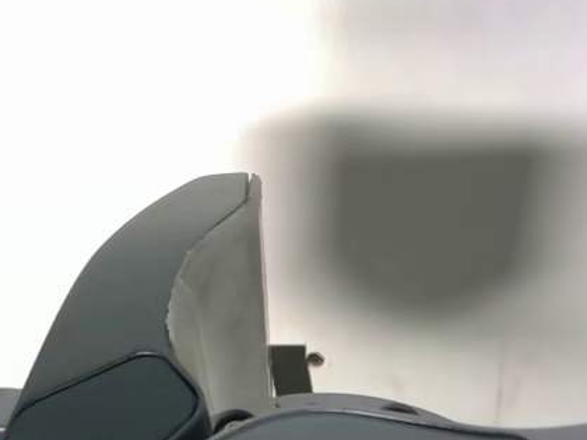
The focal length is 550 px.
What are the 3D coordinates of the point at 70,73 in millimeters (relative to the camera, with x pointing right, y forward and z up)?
(-89, 213, 59)

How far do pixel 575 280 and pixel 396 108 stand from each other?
10.8cm

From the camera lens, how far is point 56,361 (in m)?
0.072

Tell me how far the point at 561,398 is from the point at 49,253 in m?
0.257

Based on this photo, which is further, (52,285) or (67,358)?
(52,285)

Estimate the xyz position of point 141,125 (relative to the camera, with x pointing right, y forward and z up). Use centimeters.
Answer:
(-6.2, 22.1, 3.9)

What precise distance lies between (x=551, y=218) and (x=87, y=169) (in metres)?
0.194

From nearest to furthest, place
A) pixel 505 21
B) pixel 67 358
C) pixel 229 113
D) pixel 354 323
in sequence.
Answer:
pixel 67 358 < pixel 505 21 < pixel 229 113 < pixel 354 323

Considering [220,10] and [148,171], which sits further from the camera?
[148,171]

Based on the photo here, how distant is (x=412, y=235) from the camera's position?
0.767 ft

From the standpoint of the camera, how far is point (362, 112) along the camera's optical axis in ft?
0.688

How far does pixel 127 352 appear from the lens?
2.82 inches

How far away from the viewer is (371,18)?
19.3 centimetres

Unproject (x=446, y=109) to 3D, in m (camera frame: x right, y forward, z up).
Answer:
(0.056, 0.206, 0.041)

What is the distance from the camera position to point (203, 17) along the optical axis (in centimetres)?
19.8

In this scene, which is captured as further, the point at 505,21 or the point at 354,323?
the point at 354,323

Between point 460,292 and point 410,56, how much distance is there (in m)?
0.107

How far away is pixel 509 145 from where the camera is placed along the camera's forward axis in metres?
0.211

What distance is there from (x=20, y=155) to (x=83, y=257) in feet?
0.183

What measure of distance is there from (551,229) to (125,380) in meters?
0.202

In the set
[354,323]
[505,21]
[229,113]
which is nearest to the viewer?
[505,21]

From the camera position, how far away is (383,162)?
0.219 m

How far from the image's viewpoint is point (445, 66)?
7.83 inches
